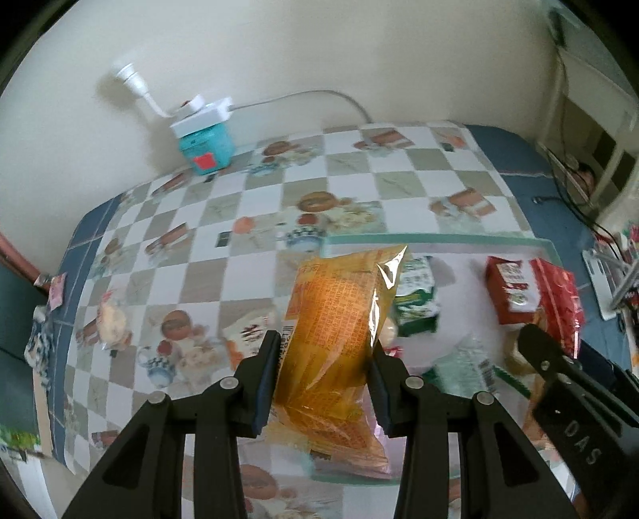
Input: The point at (x=334, y=120) and the point at (x=421, y=341): which of them is farther from the lens?
Output: The point at (x=334, y=120)
Input: The point at (x=459, y=177) is how far from the camera (millimeters)?
Output: Approx. 302 millimeters
Input: From the camera's point of view, is the point at (x=278, y=319) or the point at (x=478, y=135) farther away?
Output: The point at (x=478, y=135)
Input: Kindly provide the distance between the point at (x=421, y=341) and the point at (x=278, y=319). (Unit: millimeters)
Output: Approx. 139 millimeters
